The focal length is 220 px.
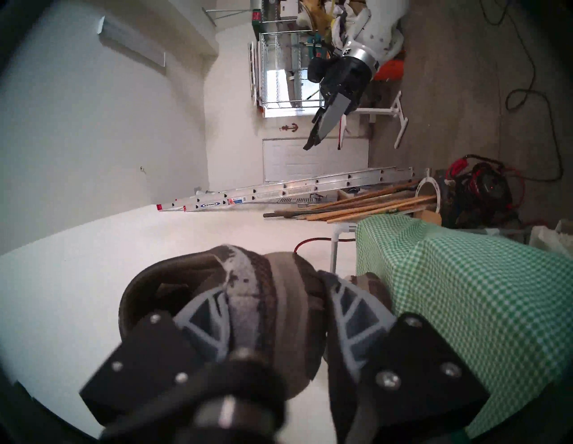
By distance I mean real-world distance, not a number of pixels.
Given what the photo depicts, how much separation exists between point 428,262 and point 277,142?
411.6cm

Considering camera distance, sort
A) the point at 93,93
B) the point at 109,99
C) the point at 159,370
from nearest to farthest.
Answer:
the point at 159,370
the point at 93,93
the point at 109,99

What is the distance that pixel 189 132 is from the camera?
3.551 meters

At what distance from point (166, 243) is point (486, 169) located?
1.863 meters

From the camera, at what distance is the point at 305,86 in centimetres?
365.9

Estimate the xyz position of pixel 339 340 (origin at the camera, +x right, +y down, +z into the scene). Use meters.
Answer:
(0.020, 0.043, 0.075)

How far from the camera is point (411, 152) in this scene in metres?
2.307

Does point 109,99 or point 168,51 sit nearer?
point 109,99

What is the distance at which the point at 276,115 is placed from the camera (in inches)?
152.84

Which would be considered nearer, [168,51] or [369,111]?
[369,111]

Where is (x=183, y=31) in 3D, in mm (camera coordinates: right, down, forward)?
(-1535, -2867, 2748)

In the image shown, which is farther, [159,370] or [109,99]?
[109,99]

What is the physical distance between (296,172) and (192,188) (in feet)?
6.307

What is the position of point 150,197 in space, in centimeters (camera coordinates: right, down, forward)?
(-178.4, -30.8, 274.0)

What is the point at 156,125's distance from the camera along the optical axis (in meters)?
2.731

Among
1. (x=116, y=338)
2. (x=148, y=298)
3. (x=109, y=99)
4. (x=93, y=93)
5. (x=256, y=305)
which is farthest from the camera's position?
(x=109, y=99)

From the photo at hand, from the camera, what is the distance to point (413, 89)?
2115 millimetres

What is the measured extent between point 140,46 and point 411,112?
3.310 meters

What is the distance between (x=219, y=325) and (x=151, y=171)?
324.3cm

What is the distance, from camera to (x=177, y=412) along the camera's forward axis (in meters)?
0.045

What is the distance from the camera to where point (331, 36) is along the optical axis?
7.222 feet

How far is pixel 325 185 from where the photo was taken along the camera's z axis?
6.621 feet

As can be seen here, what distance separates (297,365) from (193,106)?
438.4 centimetres
